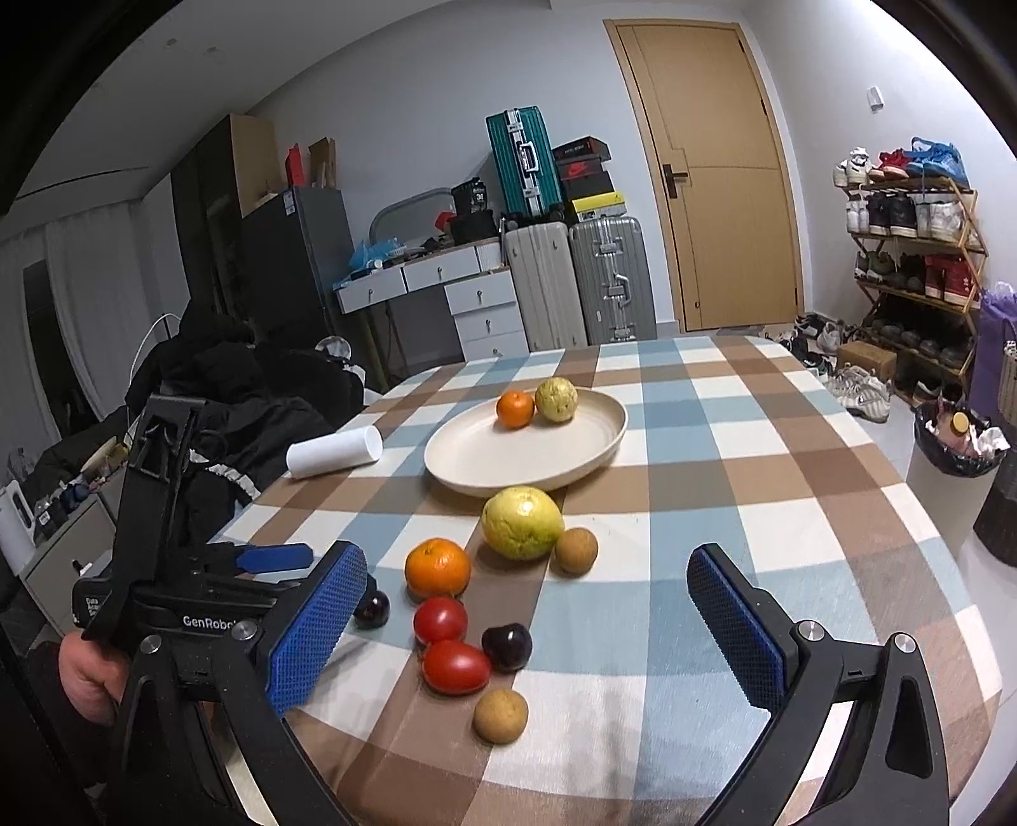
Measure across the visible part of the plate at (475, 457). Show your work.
Actual span ≈ 19.9 cm
Opposite edges: (424, 458), (625, 431)
Span in the image = √((625 - 424)² + (458 - 431)²) = 203 px
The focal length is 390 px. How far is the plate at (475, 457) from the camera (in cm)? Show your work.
Depth = focal length × actual span / span in the image = 390 × 19.9 / 203 = 38.2 cm
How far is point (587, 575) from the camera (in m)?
0.237
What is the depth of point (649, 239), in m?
2.122
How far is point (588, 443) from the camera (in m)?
0.385
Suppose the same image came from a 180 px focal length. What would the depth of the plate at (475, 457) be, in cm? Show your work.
Depth = focal length × actual span / span in the image = 180 × 19.9 / 203 = 17.6 cm
